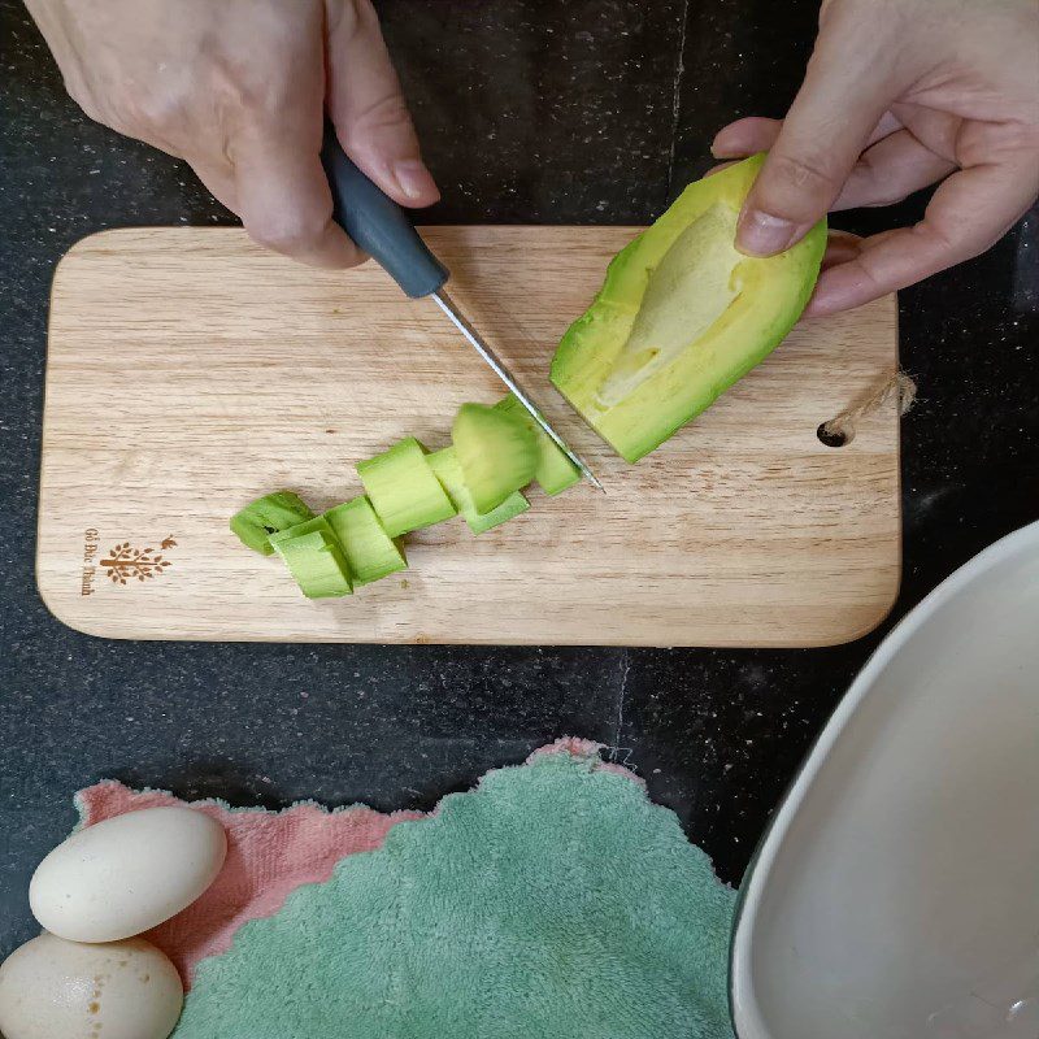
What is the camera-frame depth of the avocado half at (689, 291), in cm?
41.6
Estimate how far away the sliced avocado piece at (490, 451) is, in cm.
42.6
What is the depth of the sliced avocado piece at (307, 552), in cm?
42.9
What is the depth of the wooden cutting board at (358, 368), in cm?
44.6
